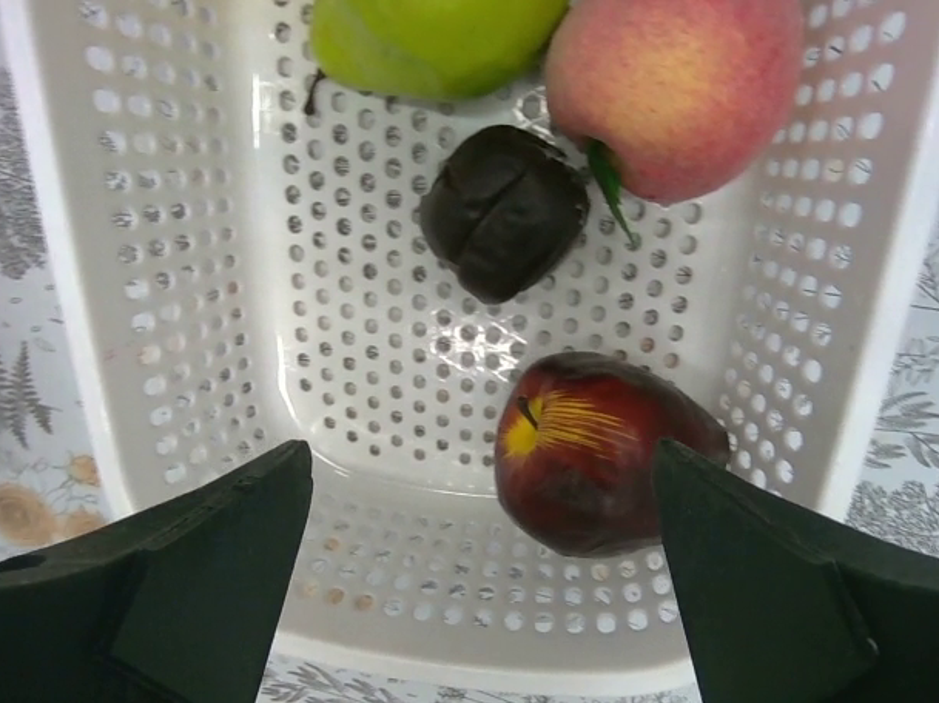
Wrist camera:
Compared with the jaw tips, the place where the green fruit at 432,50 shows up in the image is higher.
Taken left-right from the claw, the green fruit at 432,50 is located 14mm left.
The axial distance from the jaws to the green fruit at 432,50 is 99mm.
